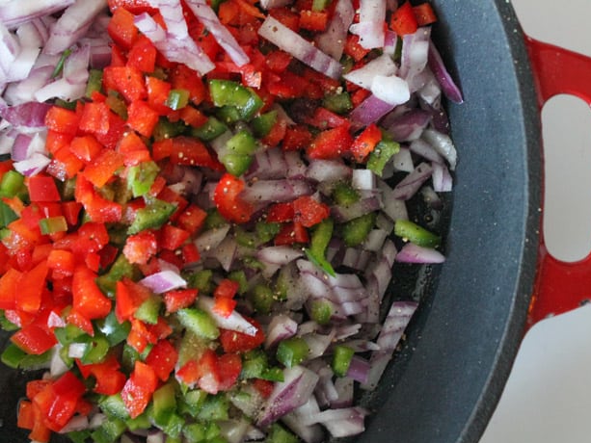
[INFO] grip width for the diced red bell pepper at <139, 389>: 8mm
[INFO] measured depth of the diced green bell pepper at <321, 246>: 290mm
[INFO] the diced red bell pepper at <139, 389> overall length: 15mm
